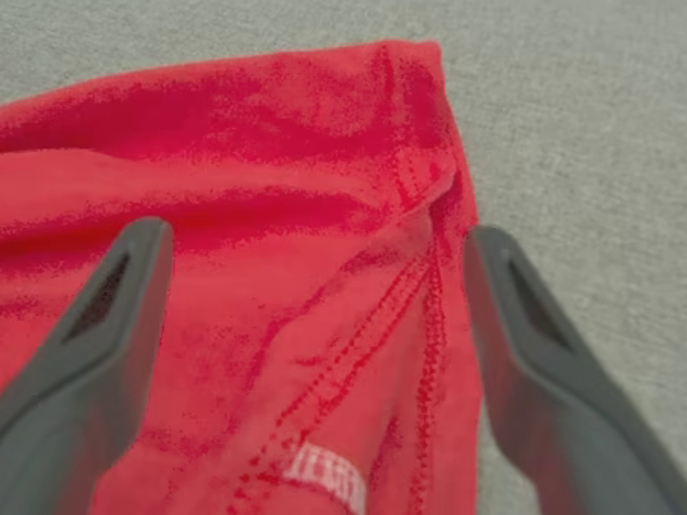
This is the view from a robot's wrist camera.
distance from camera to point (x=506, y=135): 22.0 centimeters
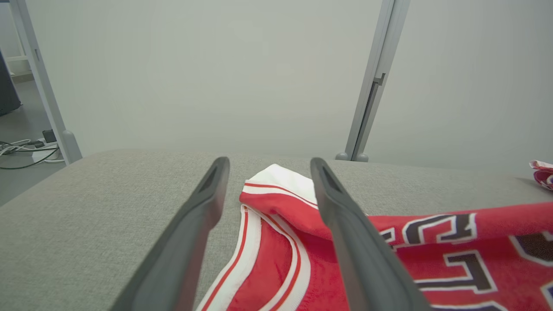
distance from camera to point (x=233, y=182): 31.6 centimeters
